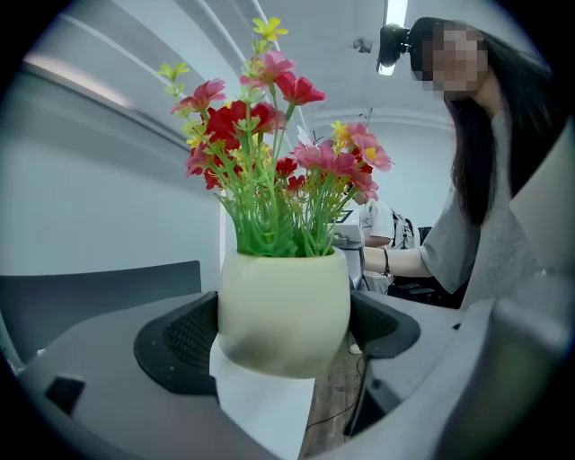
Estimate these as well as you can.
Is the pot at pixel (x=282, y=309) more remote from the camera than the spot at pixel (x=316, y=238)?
No
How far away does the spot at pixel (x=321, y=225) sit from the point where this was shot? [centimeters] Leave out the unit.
8.2
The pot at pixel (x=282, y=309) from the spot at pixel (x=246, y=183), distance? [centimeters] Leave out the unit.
6.9
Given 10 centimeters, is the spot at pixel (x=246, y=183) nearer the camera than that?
Yes
